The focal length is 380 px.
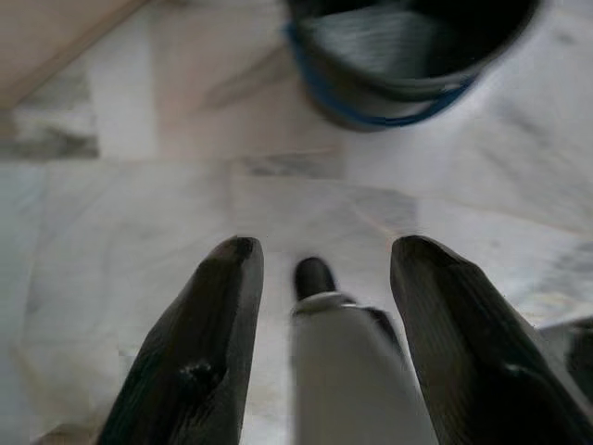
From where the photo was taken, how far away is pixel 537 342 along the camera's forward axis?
5.9 cm

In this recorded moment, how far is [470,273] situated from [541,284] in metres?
0.685

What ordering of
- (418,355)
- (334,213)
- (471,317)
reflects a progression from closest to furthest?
1. (471,317)
2. (418,355)
3. (334,213)

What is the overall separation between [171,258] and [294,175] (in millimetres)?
251

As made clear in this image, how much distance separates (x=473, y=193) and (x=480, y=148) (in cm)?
7.8

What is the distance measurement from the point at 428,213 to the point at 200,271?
0.612 meters

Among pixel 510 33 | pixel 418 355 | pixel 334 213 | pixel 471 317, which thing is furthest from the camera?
pixel 334 213

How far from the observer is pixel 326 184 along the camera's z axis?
639 mm

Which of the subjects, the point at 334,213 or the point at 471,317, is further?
the point at 334,213

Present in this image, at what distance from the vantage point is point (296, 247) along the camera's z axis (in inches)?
25.07

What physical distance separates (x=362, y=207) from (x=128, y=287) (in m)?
0.423

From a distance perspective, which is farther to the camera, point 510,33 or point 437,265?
point 510,33

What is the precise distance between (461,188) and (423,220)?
85mm

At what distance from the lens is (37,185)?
64.3cm

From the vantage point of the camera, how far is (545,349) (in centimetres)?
5.9

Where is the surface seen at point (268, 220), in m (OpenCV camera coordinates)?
(-0.054, -0.005, 0.638)

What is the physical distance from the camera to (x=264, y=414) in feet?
2.031

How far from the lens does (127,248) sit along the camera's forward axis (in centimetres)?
63.9

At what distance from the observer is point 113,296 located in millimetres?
640

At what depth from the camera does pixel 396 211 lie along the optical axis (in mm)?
637

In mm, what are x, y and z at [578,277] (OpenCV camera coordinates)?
(475, 92, 635)

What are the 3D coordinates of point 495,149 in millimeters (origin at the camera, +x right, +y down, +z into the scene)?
(334, -126, 640)

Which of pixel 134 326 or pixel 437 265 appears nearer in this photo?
pixel 437 265
